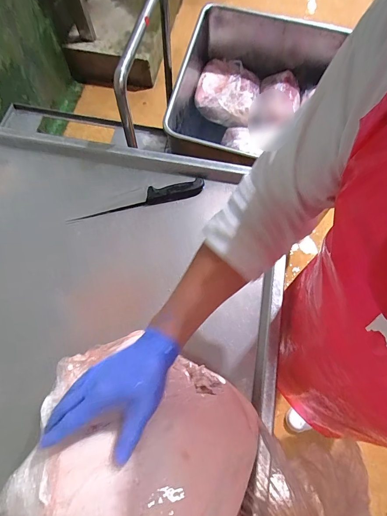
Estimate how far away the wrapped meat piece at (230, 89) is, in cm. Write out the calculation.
Endpoints: (226, 61), (226, 127)
Physical span ≈ 29.0 cm
Span in pixels = 127 − 61 = 66 px
Focal length ≈ 320 px
Depth = focal length × physical span ÷ span in pixels = 320 × 29.0 ÷ 66 = 140.6 cm
